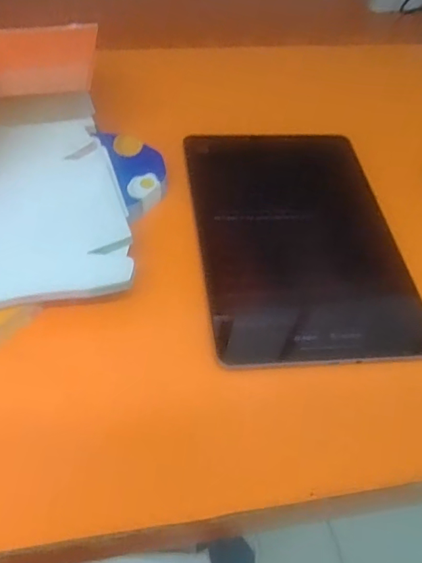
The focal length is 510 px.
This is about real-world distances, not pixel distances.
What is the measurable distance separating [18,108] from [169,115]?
0.480ft

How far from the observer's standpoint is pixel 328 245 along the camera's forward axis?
1.345 ft

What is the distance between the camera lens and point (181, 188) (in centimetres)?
44.8

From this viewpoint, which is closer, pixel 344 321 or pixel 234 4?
pixel 344 321

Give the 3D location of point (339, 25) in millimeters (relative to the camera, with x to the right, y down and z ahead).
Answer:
(182, -363, 765)

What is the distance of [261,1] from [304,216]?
0.496 metres

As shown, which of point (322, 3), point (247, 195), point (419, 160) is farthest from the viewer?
point (322, 3)

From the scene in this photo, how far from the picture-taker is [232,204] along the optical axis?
0.439 m

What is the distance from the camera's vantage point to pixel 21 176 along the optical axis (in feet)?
1.344

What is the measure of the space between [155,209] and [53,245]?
0.096 metres

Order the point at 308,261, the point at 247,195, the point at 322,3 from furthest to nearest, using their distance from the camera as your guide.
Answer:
the point at 322,3
the point at 247,195
the point at 308,261

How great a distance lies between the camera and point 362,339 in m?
0.365

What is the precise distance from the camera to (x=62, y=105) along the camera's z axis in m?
0.455

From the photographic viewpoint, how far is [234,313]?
37.2 centimetres

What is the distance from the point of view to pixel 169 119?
1.674ft

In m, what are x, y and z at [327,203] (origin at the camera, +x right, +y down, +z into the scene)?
(0.098, -0.065, 0.442)

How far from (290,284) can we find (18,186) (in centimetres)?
22.8

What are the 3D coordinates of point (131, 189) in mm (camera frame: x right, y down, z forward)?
(-66, -76, 423)

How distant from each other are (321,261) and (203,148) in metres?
0.166

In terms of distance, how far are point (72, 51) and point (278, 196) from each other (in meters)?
0.201

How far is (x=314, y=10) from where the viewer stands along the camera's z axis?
0.768 metres

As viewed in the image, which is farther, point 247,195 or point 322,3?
point 322,3
